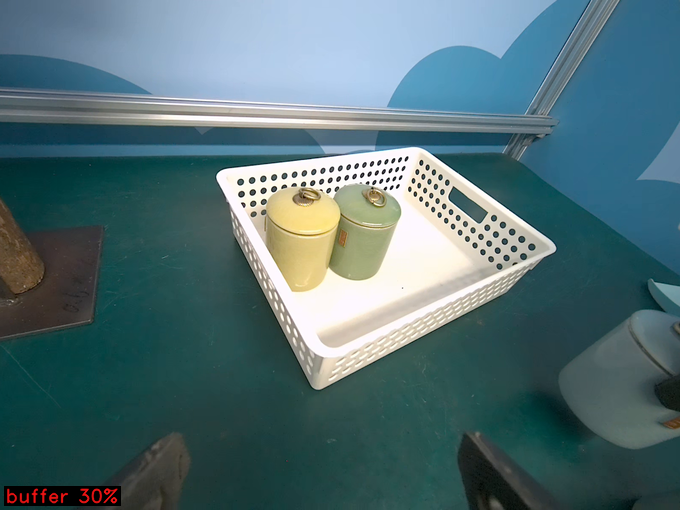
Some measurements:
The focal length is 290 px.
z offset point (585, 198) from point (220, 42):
0.23 m
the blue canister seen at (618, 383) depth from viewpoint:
0.23 m
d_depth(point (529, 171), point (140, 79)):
0.30 m
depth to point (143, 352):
0.24 m
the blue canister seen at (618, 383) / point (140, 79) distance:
0.64 m
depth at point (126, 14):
0.38 m
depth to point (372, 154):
0.44 m
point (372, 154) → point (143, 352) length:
0.37 m
